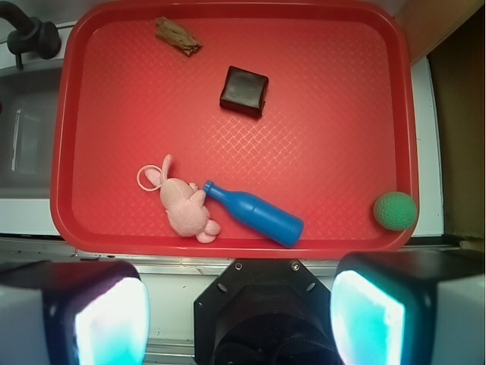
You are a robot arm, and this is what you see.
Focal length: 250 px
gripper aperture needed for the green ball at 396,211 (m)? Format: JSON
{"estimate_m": 0.043}
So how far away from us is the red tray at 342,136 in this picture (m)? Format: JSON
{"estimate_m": 0.291}
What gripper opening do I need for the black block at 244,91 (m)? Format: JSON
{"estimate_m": 0.047}
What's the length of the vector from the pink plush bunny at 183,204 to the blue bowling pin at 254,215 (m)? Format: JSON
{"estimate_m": 0.076}
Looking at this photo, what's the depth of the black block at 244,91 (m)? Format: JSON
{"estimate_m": 0.282}
